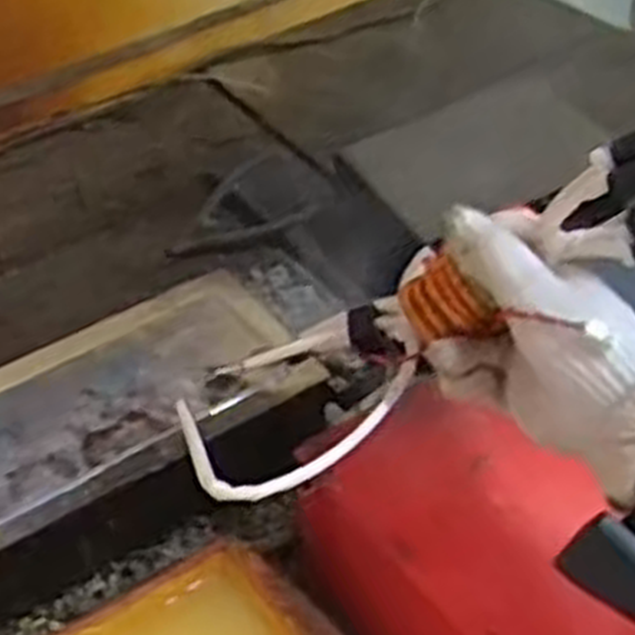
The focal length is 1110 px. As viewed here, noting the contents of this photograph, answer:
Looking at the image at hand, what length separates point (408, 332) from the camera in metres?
0.593

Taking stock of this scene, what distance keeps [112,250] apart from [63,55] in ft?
0.947

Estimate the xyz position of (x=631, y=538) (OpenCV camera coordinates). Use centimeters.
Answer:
(13.0, 9.2, 46.7)

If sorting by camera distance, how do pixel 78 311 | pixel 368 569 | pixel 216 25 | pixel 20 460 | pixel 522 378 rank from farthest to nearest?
pixel 216 25
pixel 78 311
pixel 20 460
pixel 368 569
pixel 522 378

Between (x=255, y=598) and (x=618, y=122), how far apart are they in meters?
0.772

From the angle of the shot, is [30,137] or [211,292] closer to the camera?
[211,292]

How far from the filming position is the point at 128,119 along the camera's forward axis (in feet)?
3.835

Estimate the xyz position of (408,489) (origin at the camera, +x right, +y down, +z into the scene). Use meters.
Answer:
(0.052, 0.098, 0.633)

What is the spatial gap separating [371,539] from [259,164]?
0.534 metres

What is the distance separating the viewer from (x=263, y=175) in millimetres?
1056

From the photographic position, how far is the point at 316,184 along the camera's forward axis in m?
1.020

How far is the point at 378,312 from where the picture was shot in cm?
61.9

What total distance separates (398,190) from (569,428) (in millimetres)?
433

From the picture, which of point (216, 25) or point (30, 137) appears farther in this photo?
point (216, 25)

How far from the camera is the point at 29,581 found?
0.662 metres

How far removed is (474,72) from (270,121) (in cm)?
24.2

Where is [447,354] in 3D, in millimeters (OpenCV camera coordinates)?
(64, 18, 551)

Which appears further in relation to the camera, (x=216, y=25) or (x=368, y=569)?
(x=216, y=25)

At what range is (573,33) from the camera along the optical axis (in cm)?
125.0

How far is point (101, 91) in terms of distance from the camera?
121.2cm

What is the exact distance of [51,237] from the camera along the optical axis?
1.040m

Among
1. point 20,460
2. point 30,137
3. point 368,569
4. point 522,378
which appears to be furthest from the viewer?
point 30,137

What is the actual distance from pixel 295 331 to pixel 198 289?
9.1cm
